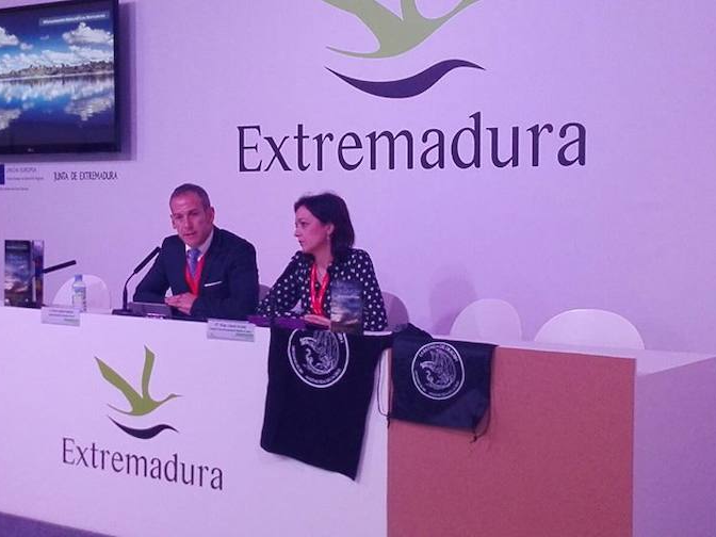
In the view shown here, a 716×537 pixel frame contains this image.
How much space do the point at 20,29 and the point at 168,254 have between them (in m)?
2.27

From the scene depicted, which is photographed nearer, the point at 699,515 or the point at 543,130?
the point at 699,515

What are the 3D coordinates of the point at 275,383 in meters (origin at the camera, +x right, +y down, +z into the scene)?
(-0.26, 0.36, 3.18)

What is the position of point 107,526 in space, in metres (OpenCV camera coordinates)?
(-0.89, 0.91, 3.56)

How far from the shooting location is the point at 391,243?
16.6 feet

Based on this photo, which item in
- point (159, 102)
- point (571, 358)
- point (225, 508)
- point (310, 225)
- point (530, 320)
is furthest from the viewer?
point (159, 102)

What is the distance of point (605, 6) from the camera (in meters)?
4.45

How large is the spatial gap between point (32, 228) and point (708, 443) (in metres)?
4.42

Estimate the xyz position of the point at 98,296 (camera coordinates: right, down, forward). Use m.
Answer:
(-1.27, 0.14, 4.96)

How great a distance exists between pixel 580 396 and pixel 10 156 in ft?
15.0

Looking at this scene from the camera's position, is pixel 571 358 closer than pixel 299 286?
Yes

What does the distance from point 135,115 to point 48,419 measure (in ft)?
8.30

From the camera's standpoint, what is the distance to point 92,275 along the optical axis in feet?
18.9

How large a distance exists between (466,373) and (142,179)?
3.38 m

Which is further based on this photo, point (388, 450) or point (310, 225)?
point (310, 225)

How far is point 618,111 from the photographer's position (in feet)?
14.6

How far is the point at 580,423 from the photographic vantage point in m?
2.70

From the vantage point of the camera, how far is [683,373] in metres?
2.88

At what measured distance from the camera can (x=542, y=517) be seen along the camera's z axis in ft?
9.11

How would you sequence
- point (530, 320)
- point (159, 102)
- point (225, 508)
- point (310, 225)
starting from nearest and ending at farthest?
point (225, 508), point (310, 225), point (530, 320), point (159, 102)

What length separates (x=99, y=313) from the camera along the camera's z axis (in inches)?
142

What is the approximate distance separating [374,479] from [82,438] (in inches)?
46.3

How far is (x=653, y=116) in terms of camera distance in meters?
4.38
